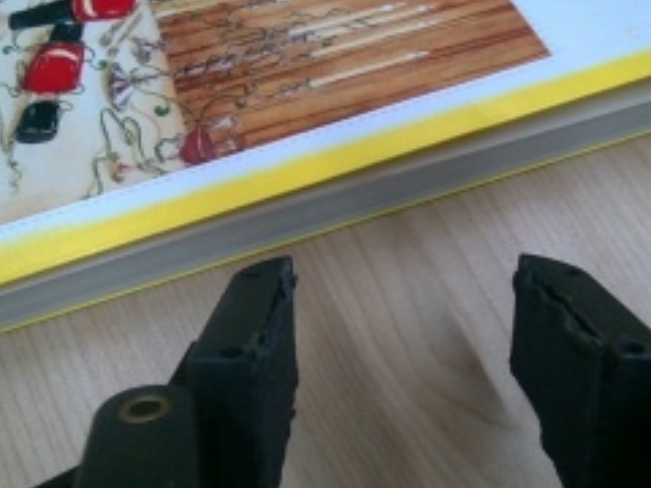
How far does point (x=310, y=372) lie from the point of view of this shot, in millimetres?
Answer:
114 mm
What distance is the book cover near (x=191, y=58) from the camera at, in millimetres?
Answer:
136 mm
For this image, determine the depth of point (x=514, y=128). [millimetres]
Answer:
120 mm
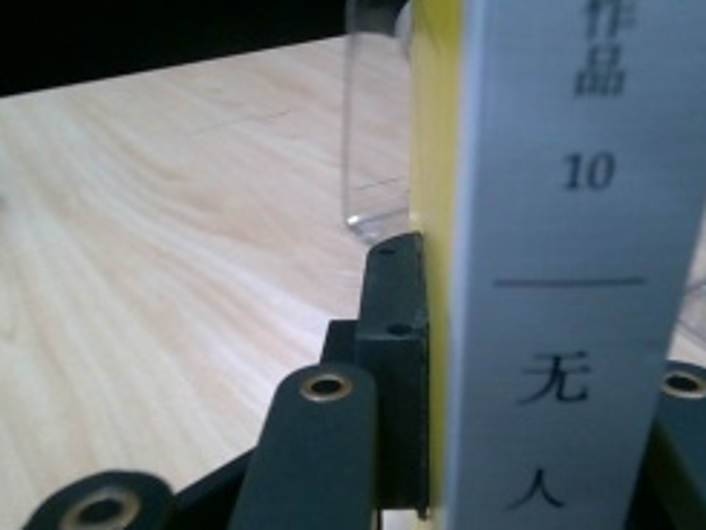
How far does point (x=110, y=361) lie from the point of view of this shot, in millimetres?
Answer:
292 mm
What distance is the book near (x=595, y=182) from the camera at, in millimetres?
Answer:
44 mm
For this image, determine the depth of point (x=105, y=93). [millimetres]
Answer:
555 mm
